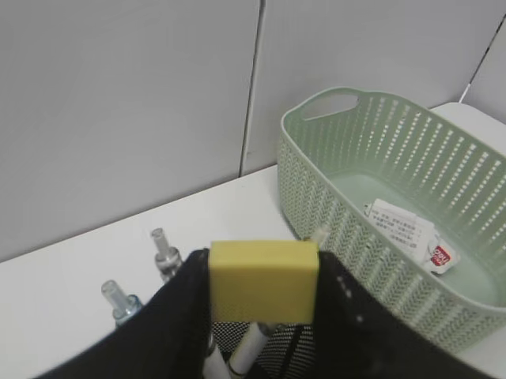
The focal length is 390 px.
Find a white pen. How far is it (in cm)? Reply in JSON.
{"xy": [247, 347], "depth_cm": 18.4}
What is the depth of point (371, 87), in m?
0.433
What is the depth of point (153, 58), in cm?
26.1
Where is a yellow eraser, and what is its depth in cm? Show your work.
Location: (263, 283)
Edge pixels: (210, 282), (316, 282)
Apparent span = 316 − 210 = 106 px
Physical span ≈ 2.9 cm
Distance = focal length × physical span ÷ apparent span = 390 × 2.9 ÷ 106 = 10.7 cm
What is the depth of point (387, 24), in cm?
38.1
